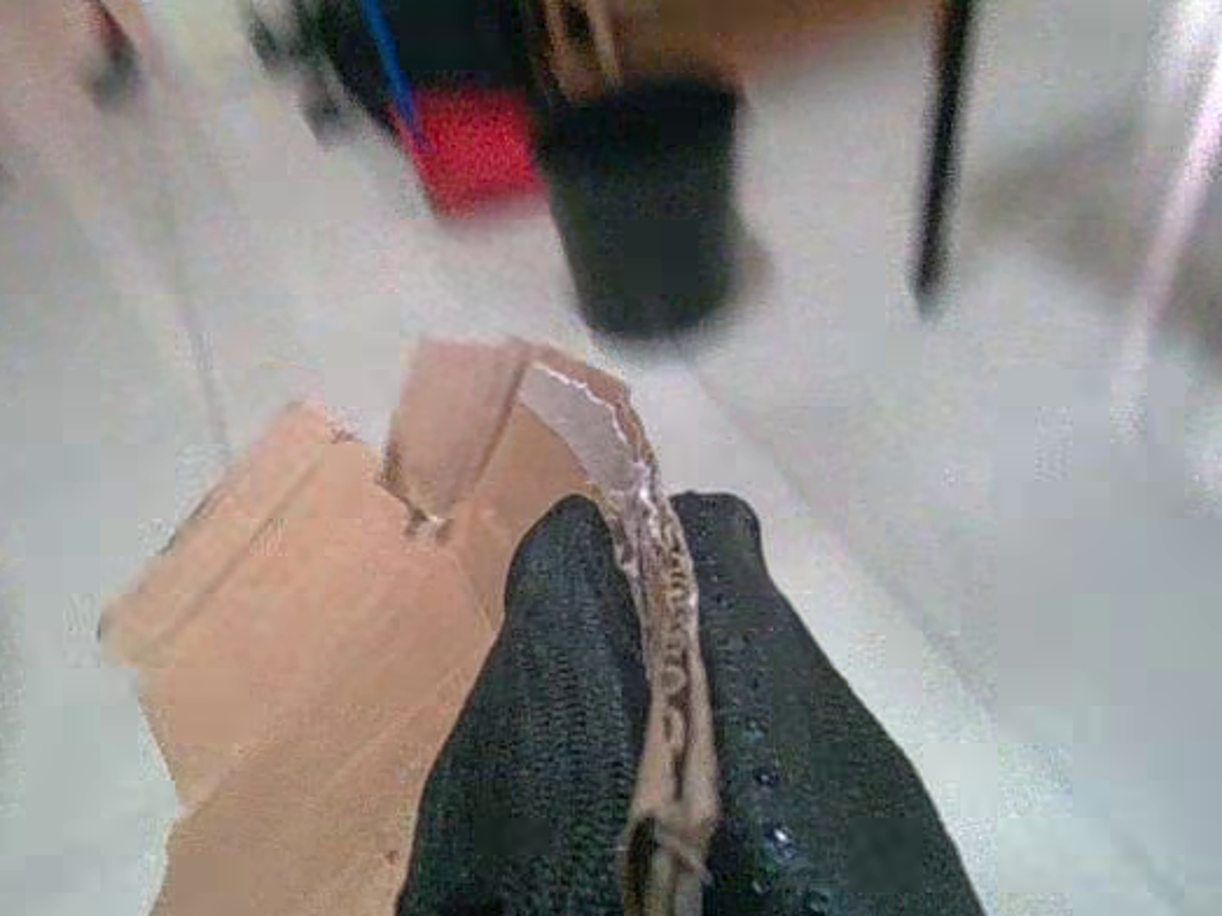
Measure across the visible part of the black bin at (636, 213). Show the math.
Real size ≈ 19.5 cm
Endpoints: (561, 236), (732, 185)
Size in the image = √((732 − 561)² + (236 − 185)²) = 178 px
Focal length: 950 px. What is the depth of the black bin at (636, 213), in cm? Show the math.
Depth = focal length × real size ÷ size in the image = 950 × 19.5 ÷ 178 = 104.1 cm
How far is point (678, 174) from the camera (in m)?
0.974
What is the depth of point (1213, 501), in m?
0.875
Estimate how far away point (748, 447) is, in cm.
100.6
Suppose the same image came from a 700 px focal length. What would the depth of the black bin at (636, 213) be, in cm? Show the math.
Depth = focal length × real size ÷ size in the image = 700 × 19.5 ÷ 178 = 76.7 cm
